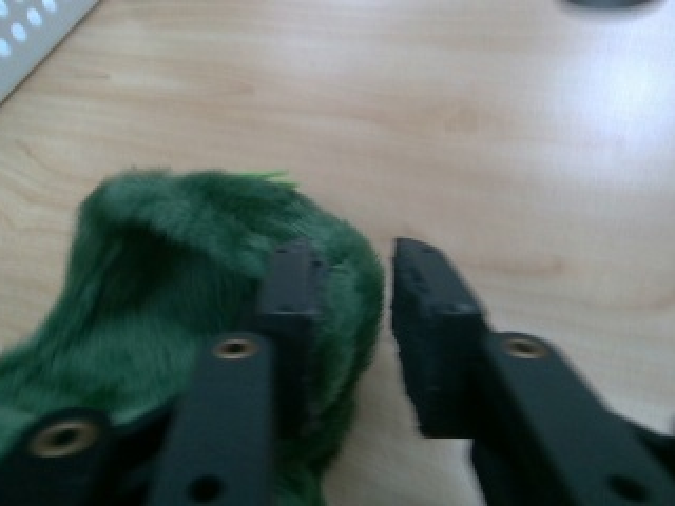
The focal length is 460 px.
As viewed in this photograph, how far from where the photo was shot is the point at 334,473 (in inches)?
4.90

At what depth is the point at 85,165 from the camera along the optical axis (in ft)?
0.73

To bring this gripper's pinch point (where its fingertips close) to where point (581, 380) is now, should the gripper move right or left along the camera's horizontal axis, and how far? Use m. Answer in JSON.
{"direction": "right", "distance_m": 0.030}

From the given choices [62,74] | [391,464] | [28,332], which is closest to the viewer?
[391,464]

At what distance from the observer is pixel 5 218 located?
0.21 m

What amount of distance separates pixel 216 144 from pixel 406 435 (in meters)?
0.15

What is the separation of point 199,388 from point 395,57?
203 millimetres

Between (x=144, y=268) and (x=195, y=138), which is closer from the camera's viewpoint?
(x=144, y=268)

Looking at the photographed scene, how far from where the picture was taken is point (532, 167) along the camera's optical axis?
173 mm

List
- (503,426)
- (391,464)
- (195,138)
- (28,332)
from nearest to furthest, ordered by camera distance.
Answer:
(503,426)
(391,464)
(28,332)
(195,138)

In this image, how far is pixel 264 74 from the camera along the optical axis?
235 millimetres

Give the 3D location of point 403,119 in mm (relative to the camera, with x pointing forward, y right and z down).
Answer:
(199, 28, -58)

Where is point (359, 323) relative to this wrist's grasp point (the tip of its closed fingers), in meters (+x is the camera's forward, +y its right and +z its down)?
(0.000, 0.002, 0.009)

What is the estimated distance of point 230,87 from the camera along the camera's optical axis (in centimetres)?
23.4

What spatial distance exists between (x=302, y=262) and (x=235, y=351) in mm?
25

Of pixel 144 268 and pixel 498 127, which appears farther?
pixel 498 127

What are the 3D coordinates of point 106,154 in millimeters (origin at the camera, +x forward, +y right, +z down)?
(224, -116, -49)

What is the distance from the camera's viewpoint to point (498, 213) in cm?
16.4

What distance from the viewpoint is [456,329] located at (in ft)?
0.25

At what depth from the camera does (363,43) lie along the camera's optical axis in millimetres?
234

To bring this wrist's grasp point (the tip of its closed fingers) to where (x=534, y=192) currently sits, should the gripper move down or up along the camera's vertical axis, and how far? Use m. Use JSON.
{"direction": "up", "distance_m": 0.030}

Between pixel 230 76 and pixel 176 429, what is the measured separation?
0.22 meters

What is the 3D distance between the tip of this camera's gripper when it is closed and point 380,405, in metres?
0.04

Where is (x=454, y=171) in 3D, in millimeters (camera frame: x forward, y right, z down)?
(178, 45, -31)

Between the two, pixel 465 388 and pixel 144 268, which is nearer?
pixel 465 388

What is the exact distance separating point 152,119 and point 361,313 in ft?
0.58

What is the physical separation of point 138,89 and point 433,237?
7.43 inches
